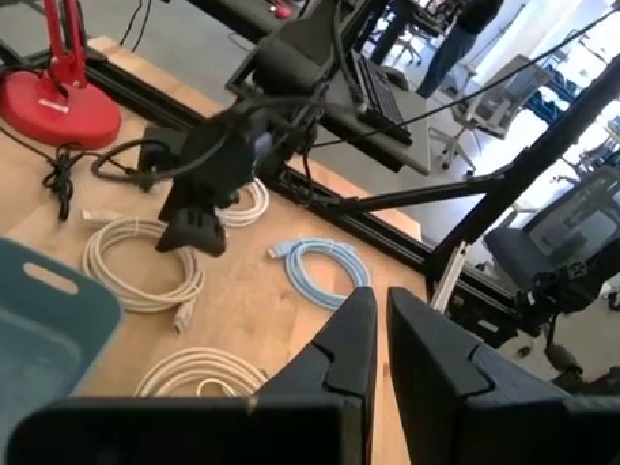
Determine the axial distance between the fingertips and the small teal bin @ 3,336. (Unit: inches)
9.0

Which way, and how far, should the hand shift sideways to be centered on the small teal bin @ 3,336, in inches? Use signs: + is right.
-12.0

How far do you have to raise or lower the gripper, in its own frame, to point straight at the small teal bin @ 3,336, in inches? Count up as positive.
-6.6

